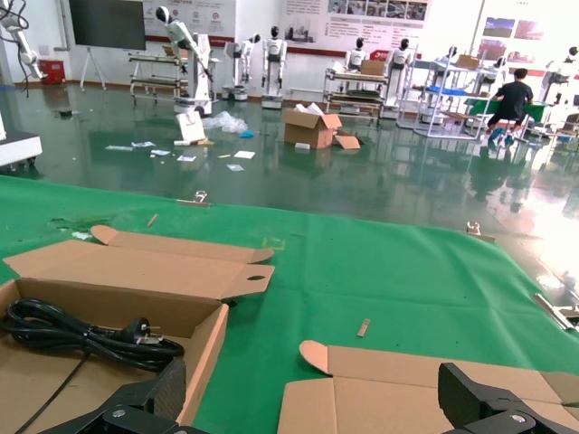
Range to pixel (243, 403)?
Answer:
Its depth is about 0.33 meters.
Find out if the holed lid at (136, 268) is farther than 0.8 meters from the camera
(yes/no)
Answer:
no
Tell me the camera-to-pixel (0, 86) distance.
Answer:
About 5.01 meters from the camera.
